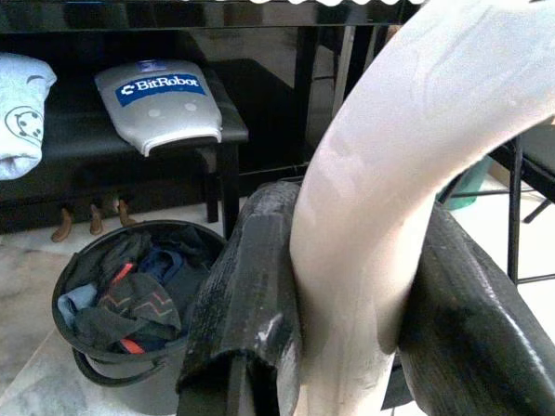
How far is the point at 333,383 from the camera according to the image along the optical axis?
75 millimetres

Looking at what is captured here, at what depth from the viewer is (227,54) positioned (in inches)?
33.22

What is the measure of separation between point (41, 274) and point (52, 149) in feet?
1.630

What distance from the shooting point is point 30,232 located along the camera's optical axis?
101.2cm

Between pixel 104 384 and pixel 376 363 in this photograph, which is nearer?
pixel 376 363

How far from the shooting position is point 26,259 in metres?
0.946

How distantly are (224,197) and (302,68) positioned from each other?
16.70 inches

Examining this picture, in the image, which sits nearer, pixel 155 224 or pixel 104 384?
pixel 104 384

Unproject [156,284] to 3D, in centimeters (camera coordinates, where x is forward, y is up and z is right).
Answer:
(60.0, -12.3, -19.4)

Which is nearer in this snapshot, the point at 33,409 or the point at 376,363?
the point at 376,363

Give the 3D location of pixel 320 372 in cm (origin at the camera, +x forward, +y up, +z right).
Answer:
(7.4, -3.3, 0.8)

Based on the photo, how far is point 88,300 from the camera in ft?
1.967

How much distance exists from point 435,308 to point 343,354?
20 millimetres

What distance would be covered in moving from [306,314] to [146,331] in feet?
1.802

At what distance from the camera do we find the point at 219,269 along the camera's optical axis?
2.48 inches

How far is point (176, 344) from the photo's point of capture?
0.543 meters

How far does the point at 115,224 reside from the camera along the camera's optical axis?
1061 mm

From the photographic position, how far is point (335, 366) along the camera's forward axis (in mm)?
71

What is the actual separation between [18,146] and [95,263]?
0.238 metres

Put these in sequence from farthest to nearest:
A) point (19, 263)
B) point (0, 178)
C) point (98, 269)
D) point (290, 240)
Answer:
point (19, 263), point (98, 269), point (0, 178), point (290, 240)

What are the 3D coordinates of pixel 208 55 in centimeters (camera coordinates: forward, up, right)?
(81.8, 34.0, -15.3)

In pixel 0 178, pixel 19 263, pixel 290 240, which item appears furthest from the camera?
pixel 19 263

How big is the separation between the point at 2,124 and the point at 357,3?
0.582 meters
